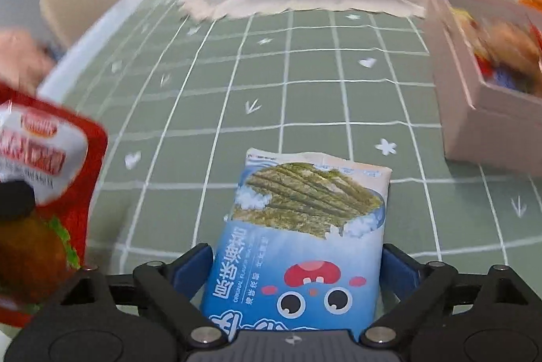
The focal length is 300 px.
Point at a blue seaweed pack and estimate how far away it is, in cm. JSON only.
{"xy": [298, 260], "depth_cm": 12.5}
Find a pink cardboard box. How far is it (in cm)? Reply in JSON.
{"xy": [500, 127], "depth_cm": 14.7}
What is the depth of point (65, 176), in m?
0.117
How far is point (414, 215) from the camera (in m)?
0.168
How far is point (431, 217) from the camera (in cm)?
16.6
